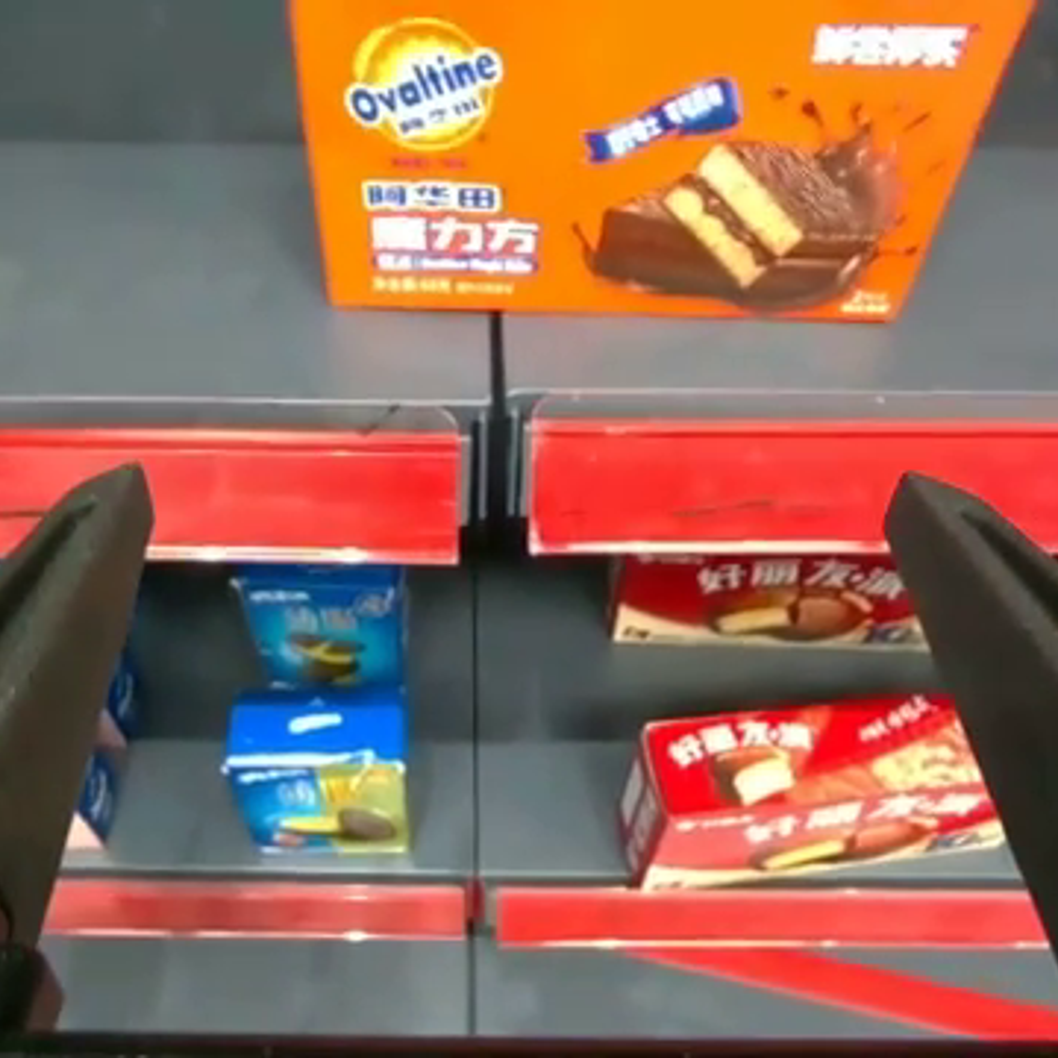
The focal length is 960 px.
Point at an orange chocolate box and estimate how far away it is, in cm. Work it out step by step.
Pixel: (653, 148)
Edge pixels: (310, 161), (968, 161)
Size in pixels = 968 - 310 = 658 px
Real size ≈ 18.9 cm
Distance from the camera = focal length · real size / size in pixels = 960 · 18.9 / 658 = 27.6 cm
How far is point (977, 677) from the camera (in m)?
0.103
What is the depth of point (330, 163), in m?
0.278
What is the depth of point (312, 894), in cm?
60.7
